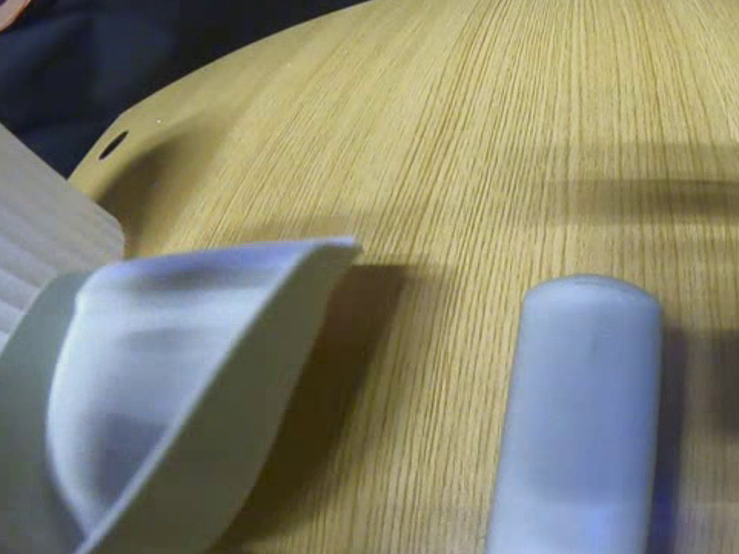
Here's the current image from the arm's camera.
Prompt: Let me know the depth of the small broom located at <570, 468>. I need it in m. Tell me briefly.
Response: That's 0.09 meters.

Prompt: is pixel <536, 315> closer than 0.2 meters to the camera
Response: yes

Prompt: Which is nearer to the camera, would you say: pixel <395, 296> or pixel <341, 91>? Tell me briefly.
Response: Pixel <395, 296>.

